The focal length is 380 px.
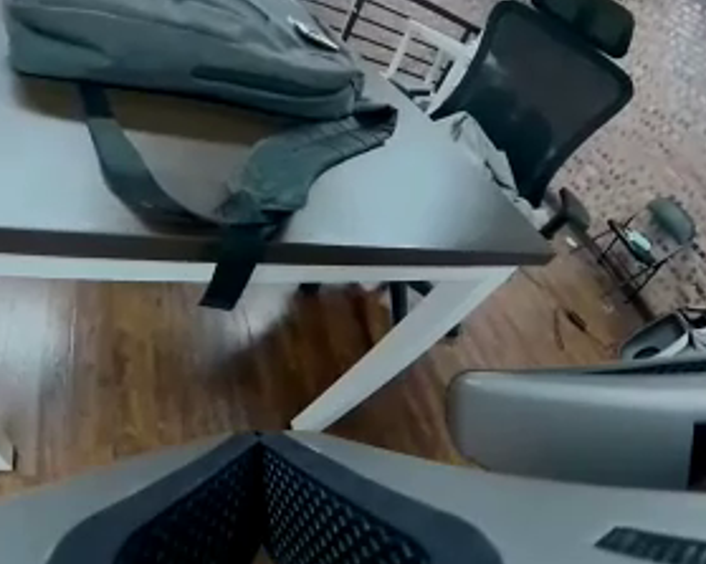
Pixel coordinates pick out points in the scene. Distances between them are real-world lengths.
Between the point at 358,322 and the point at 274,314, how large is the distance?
31.3cm

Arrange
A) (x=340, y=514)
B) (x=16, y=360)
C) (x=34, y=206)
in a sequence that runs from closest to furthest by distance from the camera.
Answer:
(x=340, y=514) < (x=34, y=206) < (x=16, y=360)

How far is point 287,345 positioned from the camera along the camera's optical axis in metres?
1.17

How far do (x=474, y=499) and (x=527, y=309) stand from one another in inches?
82.42

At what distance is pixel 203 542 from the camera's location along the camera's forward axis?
0.258 ft

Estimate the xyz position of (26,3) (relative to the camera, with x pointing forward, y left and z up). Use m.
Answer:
(0.205, 0.282, 0.254)

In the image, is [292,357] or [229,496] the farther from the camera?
[292,357]

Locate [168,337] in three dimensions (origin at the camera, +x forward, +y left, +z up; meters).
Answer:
(0.976, 0.510, -0.167)

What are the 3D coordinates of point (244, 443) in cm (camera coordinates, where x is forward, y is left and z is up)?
(9.9, 2.8, -4.6)

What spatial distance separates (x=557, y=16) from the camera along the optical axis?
3.194 feet

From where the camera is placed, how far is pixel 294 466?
0.296ft

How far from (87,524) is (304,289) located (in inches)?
50.66

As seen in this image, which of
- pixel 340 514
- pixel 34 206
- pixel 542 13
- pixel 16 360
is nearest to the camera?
pixel 340 514

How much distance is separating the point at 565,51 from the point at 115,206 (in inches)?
51.25

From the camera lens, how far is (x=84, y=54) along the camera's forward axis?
0.833 feet

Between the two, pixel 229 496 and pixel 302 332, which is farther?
pixel 302 332

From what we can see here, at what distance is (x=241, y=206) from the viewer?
26.0 centimetres

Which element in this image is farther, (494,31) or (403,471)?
(494,31)

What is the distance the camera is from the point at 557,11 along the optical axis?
0.97m

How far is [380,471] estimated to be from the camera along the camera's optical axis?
8.8cm

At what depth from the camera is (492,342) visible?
1.67 meters

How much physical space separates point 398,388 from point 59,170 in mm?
1212
